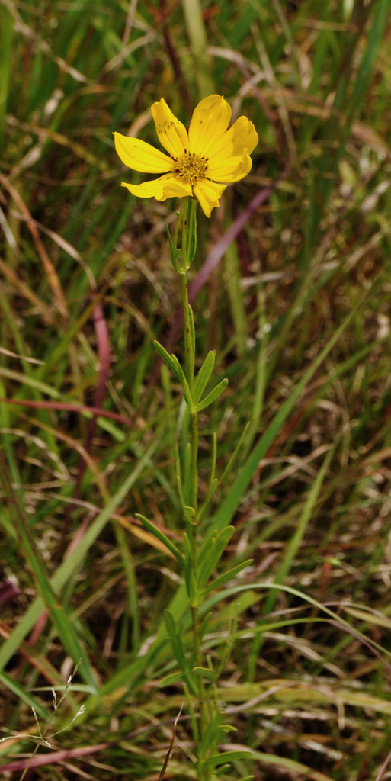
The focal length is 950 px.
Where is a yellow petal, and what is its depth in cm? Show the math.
Pixel: (161, 188)
Opposite edges: (123, 187), (190, 188)
Size in the image = √((190 − 123)² + (188 − 187)²) = 67 px
Actual size ≈ 2.1 cm
Depth = focal length × actual size ÷ size in the image = 950 × 2.1 ÷ 67 = 29.8 cm
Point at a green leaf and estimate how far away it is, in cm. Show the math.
Pixel: (180, 651)
Opposite edges: (165, 610), (194, 694)
Size in the image = √((194 − 165)² + (694 − 610)²) = 89 px
Actual size ≈ 3.5 cm
Depth = focal length × actual size ÷ size in the image = 950 × 3.5 ÷ 89 = 37.4 cm
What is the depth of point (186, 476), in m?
0.347
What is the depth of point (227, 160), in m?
0.322
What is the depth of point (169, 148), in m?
0.333
